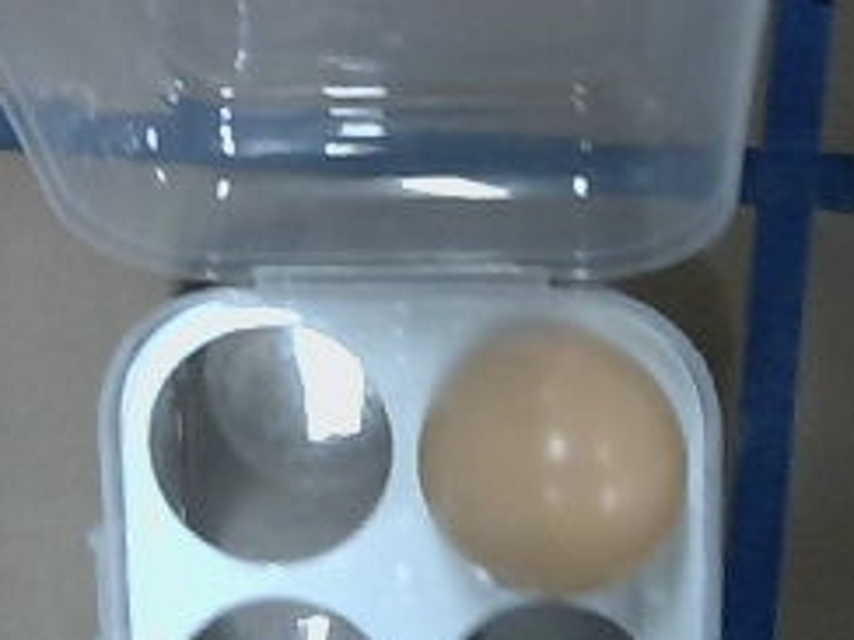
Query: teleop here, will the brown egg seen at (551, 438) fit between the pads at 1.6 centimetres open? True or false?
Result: false
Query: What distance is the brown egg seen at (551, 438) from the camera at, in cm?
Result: 23.7 centimetres
